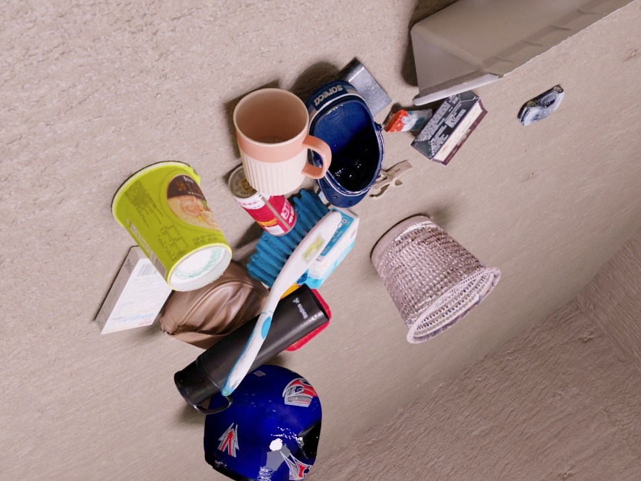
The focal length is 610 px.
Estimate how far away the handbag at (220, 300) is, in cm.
97.6
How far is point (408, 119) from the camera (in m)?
0.911
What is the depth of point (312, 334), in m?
1.093
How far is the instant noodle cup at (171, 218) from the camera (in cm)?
71.7
